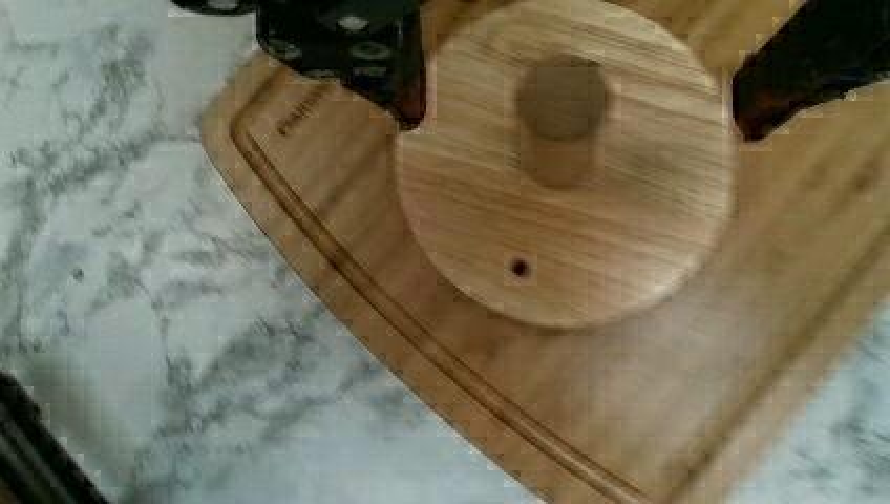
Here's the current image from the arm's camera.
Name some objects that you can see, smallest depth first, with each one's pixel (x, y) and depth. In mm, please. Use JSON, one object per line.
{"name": "black plastic object", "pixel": [34, 465], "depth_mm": 245}
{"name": "round wooden lid", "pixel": [534, 219], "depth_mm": 274}
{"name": "wooden cutting board", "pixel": [676, 400], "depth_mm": 277}

